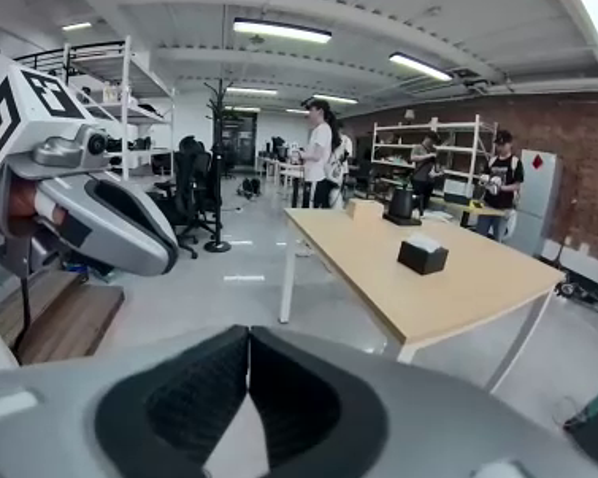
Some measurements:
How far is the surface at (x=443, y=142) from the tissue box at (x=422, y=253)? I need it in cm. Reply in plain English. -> The surface at (x=443, y=142) and the tissue box at (x=422, y=253) are 490.9 cm apart.
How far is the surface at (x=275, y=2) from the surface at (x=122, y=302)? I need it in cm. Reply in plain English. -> The surface at (x=275, y=2) and the surface at (x=122, y=302) are 316.3 cm apart.
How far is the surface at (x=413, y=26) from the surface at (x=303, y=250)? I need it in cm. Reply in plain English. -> The surface at (x=413, y=26) and the surface at (x=303, y=250) are 319.8 cm apart.
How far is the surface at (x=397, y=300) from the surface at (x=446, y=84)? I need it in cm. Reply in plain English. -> The surface at (x=397, y=300) and the surface at (x=446, y=84) are 504.4 cm apart.
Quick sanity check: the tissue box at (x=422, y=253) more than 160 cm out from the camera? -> no
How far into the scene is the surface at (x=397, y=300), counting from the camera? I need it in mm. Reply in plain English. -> Seen from the camera, the surface at (x=397, y=300) lies at a depth of 591 mm.
